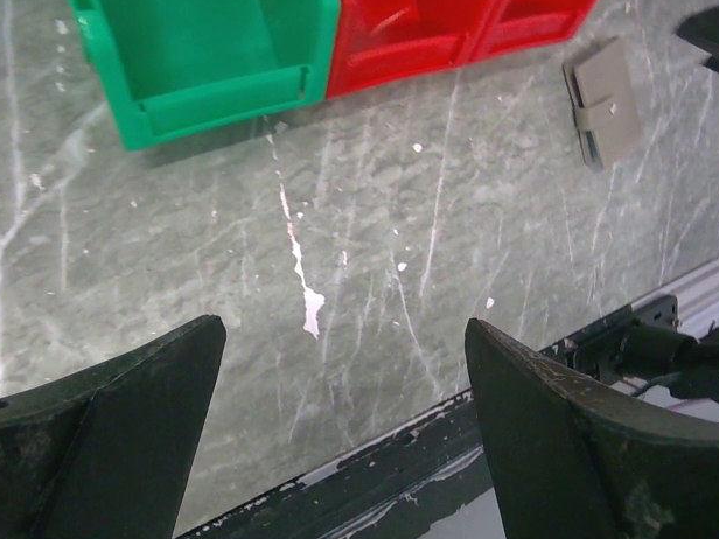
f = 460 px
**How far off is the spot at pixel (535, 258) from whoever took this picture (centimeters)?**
About 44.5 cm from the camera.

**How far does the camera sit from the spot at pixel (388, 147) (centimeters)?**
That's 34.9 cm.

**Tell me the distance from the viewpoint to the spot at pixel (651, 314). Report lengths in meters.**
The camera is 0.548 m from the spot at pixel (651, 314).

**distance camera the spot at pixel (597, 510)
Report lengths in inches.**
It's 2.8 in away.

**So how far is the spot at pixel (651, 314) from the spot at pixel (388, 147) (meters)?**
About 0.414 m.

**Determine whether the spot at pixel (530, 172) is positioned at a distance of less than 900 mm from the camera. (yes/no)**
Yes.

